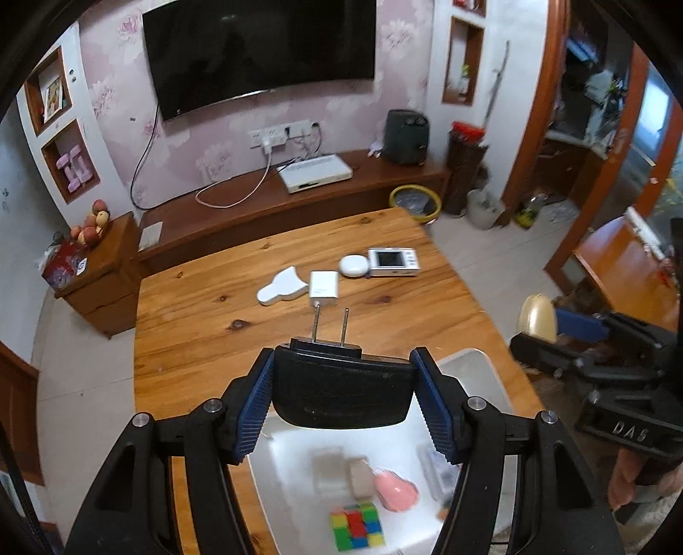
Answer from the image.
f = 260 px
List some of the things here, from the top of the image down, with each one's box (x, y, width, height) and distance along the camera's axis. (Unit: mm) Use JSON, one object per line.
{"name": "white router box", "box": [277, 155, 76, 38], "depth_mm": 1136}
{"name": "white plastic scraper", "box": [257, 266, 51, 40], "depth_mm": 437}
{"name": "white cube charger", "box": [309, 271, 29, 36], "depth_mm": 430}
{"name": "pink object", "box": [375, 470, 44, 42], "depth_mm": 246}

